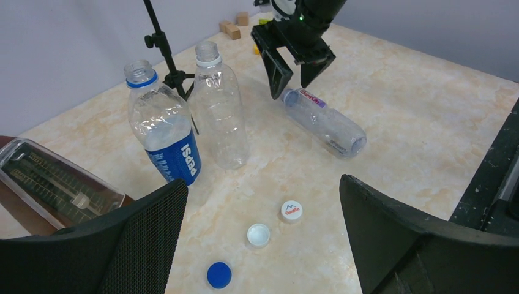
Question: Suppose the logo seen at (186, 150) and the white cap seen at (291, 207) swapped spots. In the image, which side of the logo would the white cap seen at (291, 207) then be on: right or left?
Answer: left

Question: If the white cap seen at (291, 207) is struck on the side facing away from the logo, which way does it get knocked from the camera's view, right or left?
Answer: left

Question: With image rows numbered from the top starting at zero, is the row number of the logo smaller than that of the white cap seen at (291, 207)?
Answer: yes

